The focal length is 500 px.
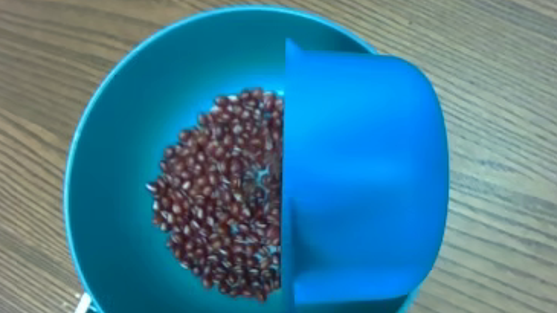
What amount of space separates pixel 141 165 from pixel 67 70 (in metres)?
0.123

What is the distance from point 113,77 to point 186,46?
3.7 cm

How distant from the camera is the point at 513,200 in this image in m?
0.292

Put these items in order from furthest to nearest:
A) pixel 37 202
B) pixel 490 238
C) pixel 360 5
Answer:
pixel 37 202 → pixel 360 5 → pixel 490 238

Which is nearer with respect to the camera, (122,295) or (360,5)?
(122,295)

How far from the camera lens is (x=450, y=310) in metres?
0.290

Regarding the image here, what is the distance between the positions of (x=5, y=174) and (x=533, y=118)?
13.72 inches

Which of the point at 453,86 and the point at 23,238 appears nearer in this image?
the point at 453,86

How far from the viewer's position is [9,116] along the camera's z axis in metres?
0.352

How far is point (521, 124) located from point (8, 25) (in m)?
0.351

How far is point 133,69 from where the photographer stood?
0.769 ft

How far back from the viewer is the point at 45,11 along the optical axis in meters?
0.357

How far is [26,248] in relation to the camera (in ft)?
1.112

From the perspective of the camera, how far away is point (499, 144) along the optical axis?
0.973ft

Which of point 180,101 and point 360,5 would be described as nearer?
point 180,101

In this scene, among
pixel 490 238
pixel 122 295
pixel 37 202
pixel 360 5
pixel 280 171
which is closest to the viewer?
pixel 122 295

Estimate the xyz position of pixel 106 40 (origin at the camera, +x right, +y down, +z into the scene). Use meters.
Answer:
(-0.117, -0.079, 0.347)

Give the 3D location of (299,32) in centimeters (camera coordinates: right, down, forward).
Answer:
(1.0, -5.6, 22.7)

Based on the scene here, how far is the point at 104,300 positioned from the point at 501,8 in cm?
28.1

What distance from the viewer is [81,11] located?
0.352 metres

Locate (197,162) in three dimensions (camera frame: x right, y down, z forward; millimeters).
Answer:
(-44, 4, 273)

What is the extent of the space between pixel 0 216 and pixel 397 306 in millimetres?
279

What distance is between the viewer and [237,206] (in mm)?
269
